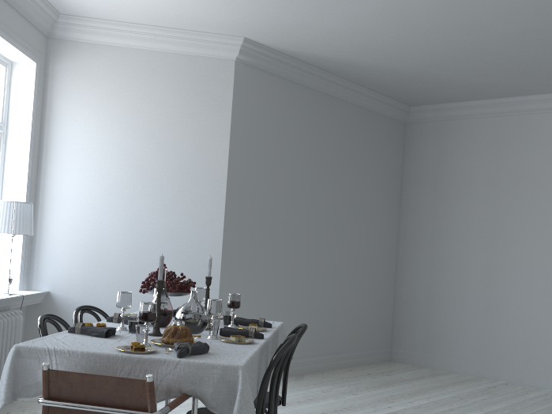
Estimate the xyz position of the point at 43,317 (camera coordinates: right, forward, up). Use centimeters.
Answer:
(-126, 375, -60)

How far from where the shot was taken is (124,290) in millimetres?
6465

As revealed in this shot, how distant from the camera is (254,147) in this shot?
23.1ft

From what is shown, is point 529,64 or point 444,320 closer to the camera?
point 529,64

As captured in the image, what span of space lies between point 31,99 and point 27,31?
59 cm

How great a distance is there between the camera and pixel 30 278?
6.28 m

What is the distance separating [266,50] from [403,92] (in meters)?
2.23

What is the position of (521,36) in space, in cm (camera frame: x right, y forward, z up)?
(213, 624, 148)

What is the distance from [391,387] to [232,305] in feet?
11.7

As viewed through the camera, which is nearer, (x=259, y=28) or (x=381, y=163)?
(x=259, y=28)

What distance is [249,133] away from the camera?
275 inches

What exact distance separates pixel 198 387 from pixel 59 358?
2.08 ft

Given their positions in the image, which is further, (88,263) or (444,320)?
(444,320)

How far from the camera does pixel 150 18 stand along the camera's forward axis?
248 inches

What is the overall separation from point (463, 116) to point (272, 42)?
10.5 ft

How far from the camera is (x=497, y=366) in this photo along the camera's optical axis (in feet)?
27.4

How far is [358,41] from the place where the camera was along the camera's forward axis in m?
6.63

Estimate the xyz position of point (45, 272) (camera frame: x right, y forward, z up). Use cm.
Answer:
(-211, 631, -60)

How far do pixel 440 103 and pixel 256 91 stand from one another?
297 cm

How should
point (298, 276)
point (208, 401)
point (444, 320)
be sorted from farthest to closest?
1. point (444, 320)
2. point (298, 276)
3. point (208, 401)

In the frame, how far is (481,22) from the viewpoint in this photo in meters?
5.93

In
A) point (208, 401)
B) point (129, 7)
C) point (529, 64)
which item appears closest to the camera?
point (208, 401)

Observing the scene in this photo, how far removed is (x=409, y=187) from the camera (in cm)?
932
